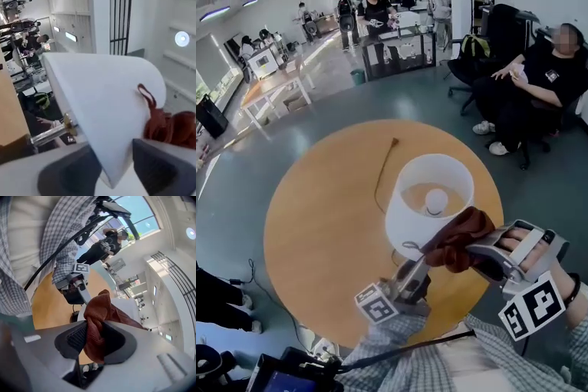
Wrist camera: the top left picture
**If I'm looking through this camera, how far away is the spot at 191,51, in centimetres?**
323.5 cm.

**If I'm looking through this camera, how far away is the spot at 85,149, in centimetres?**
9.7 cm.

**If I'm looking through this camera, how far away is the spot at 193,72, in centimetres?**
343.7 cm.

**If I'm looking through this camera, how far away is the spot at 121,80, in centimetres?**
12.0 cm.

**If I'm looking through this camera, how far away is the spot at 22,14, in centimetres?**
402.2 cm.

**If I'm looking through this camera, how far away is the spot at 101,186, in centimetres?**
168.4 cm.

